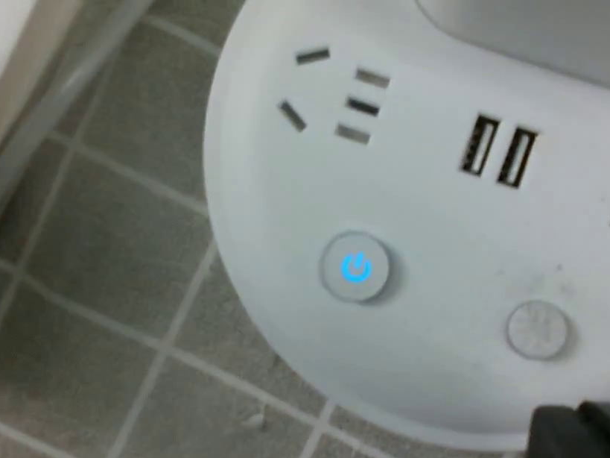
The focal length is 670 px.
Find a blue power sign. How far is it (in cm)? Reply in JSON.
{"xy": [355, 266], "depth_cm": 14.9}
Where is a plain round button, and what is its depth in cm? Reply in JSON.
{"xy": [538, 330], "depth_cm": 14.8}
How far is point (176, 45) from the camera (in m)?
0.18
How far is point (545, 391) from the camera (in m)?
0.15
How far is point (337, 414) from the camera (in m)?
0.18
